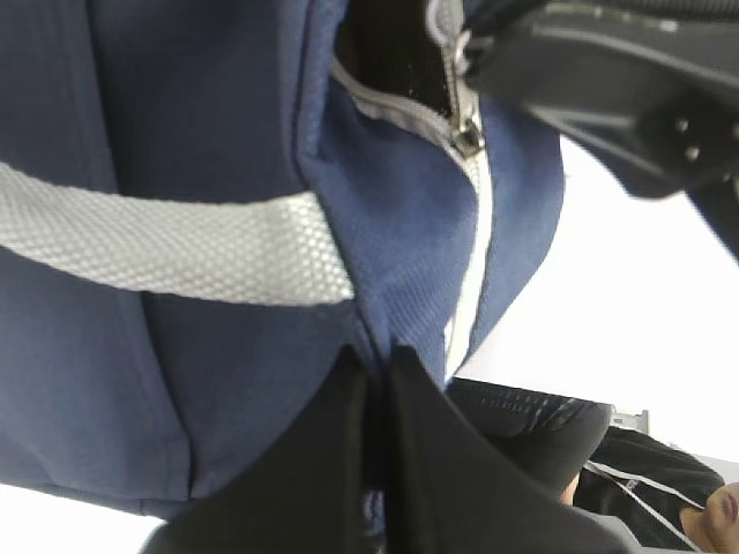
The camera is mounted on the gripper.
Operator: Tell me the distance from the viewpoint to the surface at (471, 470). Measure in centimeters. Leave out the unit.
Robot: 7.4
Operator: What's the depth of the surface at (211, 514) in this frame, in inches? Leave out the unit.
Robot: 2.4
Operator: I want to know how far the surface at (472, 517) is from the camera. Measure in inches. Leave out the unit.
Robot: 2.4
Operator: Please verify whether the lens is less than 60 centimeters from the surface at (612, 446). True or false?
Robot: false
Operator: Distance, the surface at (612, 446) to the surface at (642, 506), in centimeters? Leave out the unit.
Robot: 14.3
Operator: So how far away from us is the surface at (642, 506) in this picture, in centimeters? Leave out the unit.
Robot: 113.9
